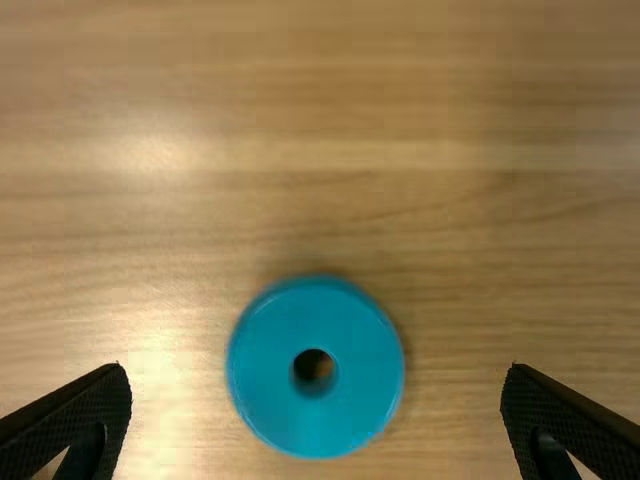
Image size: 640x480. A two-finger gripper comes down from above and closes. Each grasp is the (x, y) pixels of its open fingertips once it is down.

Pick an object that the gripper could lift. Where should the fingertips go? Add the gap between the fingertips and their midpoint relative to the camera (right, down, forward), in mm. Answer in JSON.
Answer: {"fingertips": [[206, 343], [428, 367]], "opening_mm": 81, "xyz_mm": [1, 41, 140]}

